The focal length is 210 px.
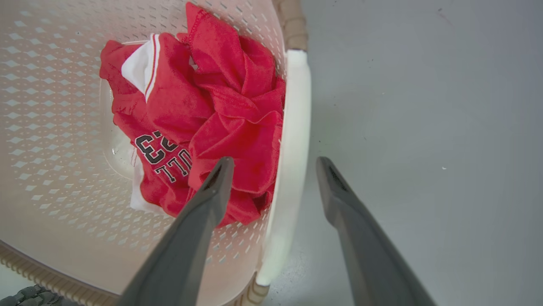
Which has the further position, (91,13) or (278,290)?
(278,290)

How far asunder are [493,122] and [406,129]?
8.9 centimetres

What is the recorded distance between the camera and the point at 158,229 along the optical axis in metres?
0.23

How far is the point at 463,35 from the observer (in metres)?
0.21

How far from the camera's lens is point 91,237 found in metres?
0.20

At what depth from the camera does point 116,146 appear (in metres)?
0.30

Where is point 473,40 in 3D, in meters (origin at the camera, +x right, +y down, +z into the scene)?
(0.210, -0.114, 0.206)

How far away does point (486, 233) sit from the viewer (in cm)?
22.9

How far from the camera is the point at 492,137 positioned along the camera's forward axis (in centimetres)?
21.6

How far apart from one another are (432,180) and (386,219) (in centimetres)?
6.7

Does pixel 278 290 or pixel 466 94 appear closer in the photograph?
pixel 466 94

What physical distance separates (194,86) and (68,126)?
20.0 cm

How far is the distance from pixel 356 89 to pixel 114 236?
0.30m

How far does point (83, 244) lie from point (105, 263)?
0.127ft

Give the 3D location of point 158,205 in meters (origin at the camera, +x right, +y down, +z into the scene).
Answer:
(-0.126, 0.061, 0.234)

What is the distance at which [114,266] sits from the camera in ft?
0.58

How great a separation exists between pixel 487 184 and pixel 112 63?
1.518 feet

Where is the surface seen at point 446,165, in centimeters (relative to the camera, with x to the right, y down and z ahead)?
(19.7, 1.7, 22.9)

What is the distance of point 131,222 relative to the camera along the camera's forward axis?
0.755 feet

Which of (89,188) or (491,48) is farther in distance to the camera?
(89,188)

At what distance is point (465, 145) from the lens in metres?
0.22
